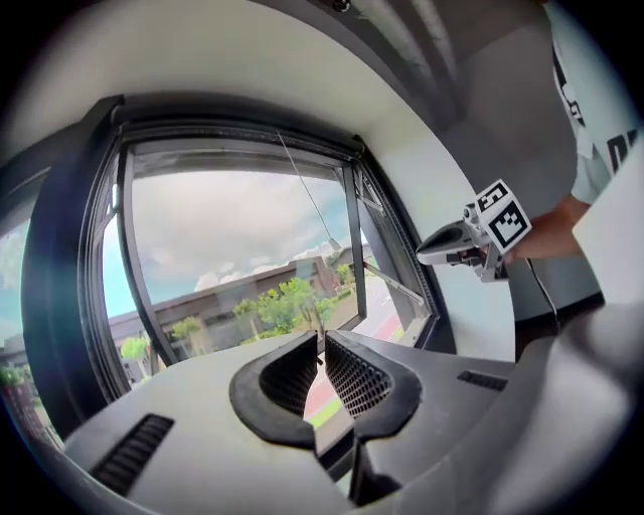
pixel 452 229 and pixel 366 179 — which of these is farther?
pixel 366 179

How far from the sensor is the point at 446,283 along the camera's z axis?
477 mm

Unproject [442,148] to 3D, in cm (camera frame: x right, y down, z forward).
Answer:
(41.2, -38.1, 37.8)

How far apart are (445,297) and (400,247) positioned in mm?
265

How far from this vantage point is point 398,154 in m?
0.499

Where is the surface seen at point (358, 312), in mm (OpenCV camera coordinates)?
(179, 278, 739)

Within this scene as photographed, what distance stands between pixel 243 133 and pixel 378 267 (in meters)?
0.697

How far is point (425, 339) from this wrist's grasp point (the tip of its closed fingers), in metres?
0.467

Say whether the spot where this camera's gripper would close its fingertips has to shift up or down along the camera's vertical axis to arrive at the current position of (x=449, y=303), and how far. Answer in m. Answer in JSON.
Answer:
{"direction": "down", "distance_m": 0.123}

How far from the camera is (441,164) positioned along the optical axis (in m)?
0.399

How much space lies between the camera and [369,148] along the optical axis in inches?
22.76

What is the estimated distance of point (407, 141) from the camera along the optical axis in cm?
45.8

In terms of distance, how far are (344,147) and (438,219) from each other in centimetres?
44.8

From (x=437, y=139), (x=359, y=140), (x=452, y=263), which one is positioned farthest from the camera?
(x=359, y=140)

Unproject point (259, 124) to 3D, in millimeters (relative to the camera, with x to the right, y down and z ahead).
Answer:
(-173, -360, 312)

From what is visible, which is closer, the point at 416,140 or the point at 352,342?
the point at 352,342

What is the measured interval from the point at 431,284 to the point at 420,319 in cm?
15.3

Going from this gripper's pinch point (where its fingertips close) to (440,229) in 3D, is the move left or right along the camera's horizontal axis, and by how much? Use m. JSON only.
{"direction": "right", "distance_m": 0.224}

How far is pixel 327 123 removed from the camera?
50.0 centimetres

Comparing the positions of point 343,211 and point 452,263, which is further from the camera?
point 343,211

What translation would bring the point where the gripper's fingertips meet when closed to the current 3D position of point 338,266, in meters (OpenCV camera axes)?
(0.055, -0.019, 0.520)

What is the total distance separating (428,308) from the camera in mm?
493

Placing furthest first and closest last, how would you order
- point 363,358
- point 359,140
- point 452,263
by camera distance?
point 359,140 → point 452,263 → point 363,358

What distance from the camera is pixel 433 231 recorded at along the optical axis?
0.483 meters

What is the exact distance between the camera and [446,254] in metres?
0.205

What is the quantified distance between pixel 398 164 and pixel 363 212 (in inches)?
9.93

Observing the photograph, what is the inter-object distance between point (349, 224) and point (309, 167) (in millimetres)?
296
